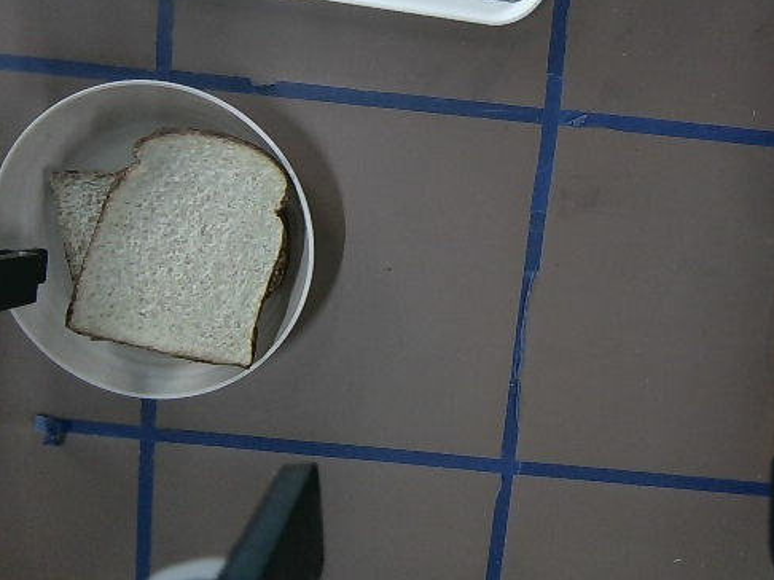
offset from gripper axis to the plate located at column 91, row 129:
25.7cm left / 7.4cm up
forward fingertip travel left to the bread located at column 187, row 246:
27.0cm
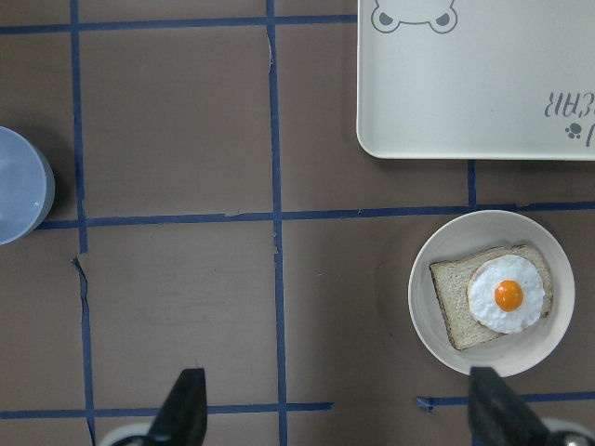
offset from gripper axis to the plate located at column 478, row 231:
20.0cm right / 0.8cm up
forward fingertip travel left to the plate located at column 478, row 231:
36.6cm
